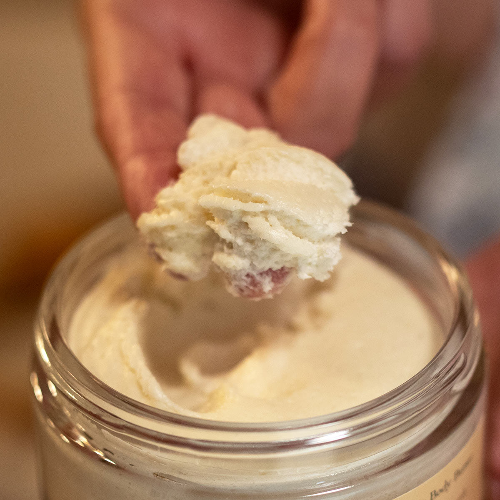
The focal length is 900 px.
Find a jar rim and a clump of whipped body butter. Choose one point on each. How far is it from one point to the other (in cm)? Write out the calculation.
Jar rim: pixel (278, 431), depth ~ 15.2 cm
Clump of whipped body butter: pixel (249, 210), depth ~ 16.0 cm
Gap in the image plane ~ 3.8 cm
Depth gap = 16.0 - 15.2 = 0.8 cm
Distance = sqrt(gap in the image plane**2 + depth gap**2) = sqrt(3.8**2 + 0.8**2) = 3.9 cm
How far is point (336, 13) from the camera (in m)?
0.23
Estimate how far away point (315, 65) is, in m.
0.23
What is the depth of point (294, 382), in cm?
17.9
